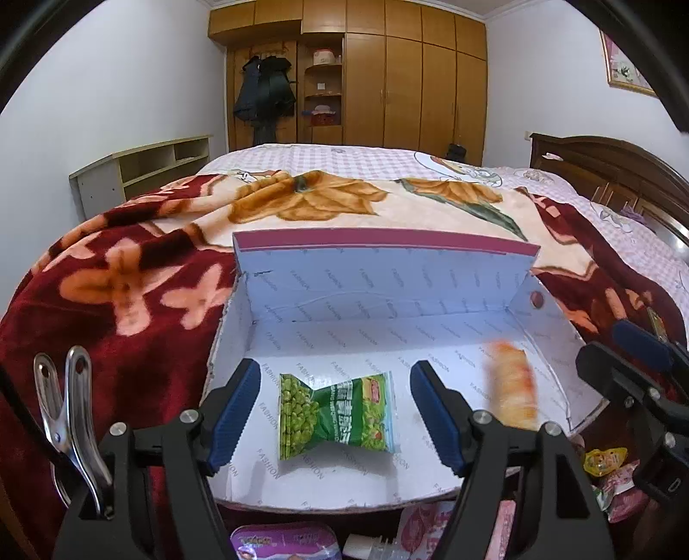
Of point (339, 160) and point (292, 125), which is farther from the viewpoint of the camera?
point (292, 125)

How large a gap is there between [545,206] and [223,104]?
11.238 feet

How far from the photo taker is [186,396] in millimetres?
162

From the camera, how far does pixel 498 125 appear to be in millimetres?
1947

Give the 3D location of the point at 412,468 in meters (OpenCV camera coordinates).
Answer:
(0.050, 0.109, 0.134)

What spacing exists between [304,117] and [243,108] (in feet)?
2.484

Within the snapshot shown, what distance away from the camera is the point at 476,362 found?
199 millimetres

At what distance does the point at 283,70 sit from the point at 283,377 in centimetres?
341.7

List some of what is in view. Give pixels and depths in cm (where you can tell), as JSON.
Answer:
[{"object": "red floral blanket", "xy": [107, 292], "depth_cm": 21.5}, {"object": "green pea snack packet", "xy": [336, 418], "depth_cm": 14.2}, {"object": "wooden headboard", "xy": [611, 172]}, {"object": "purple tin", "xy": [280, 538]}, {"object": "white open box", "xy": [388, 267], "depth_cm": 20.9}]

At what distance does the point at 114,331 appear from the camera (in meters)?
0.203

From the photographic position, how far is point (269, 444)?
0.148 m

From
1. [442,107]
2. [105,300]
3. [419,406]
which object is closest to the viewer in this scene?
[419,406]

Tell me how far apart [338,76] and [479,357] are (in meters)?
3.244

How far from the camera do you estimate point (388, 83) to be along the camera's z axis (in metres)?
2.003

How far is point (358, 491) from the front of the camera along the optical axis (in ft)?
0.408

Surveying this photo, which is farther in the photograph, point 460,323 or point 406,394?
point 460,323

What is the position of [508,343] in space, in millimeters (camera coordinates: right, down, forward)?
(173, 48, 215)

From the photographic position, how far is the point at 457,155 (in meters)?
2.313
